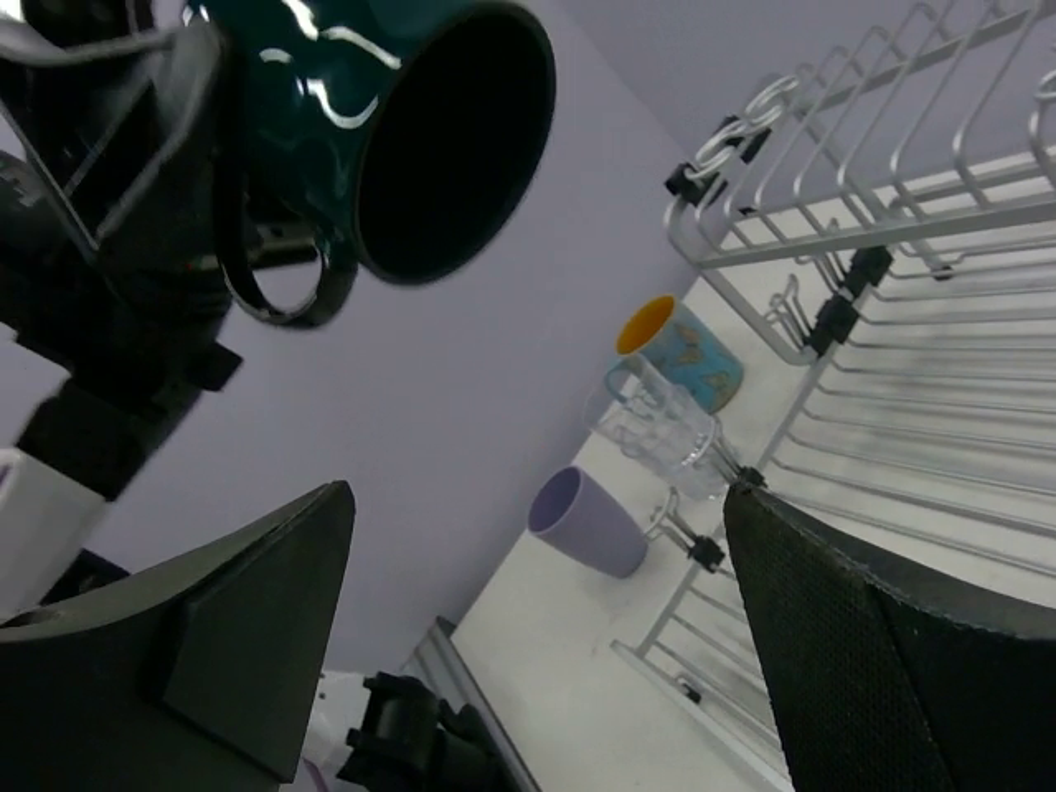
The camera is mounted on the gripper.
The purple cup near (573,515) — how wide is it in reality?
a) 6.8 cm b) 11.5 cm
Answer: a
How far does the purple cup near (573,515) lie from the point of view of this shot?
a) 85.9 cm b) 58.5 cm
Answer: b
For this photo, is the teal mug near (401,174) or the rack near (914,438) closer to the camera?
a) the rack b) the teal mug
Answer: b
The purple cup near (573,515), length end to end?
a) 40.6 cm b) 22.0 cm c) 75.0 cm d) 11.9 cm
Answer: d
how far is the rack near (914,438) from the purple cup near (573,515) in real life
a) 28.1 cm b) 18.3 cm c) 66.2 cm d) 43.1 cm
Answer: a
